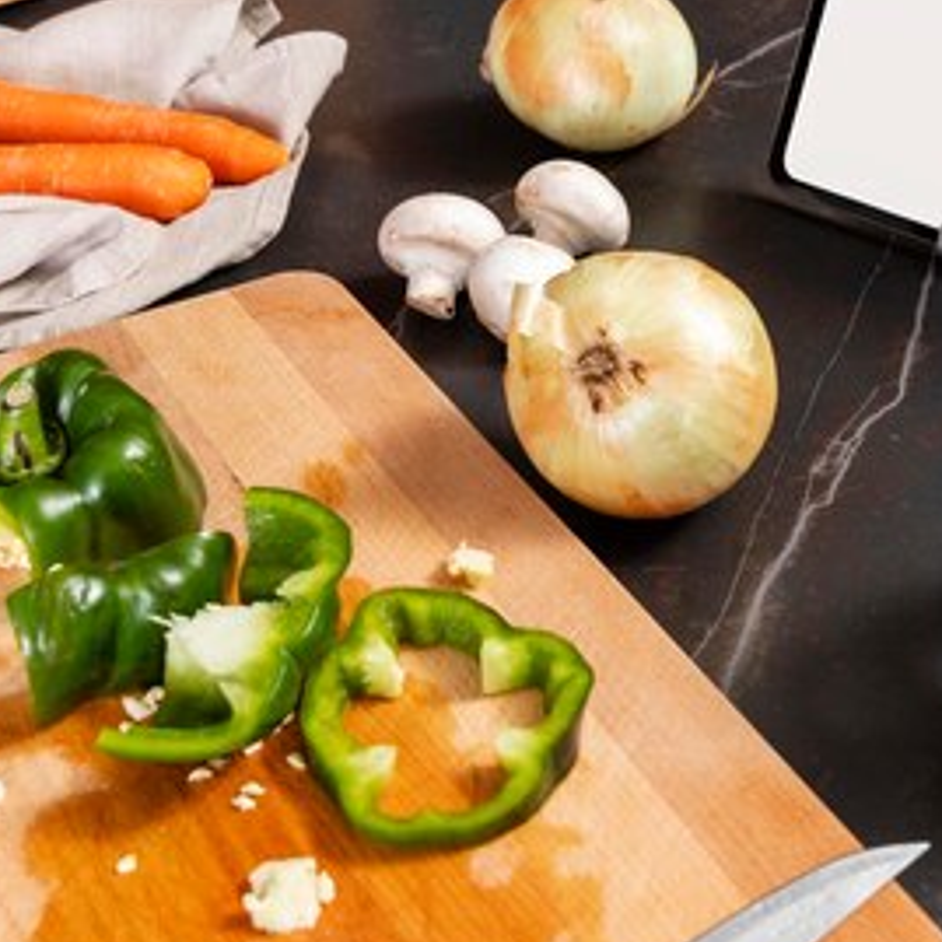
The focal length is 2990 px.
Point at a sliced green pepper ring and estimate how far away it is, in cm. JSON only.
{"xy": [499, 677], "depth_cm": 85.2}
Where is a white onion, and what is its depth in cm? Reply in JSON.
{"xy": [639, 383], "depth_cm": 88.7}
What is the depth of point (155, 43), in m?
1.170
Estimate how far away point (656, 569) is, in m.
0.907
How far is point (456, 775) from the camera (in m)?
0.833
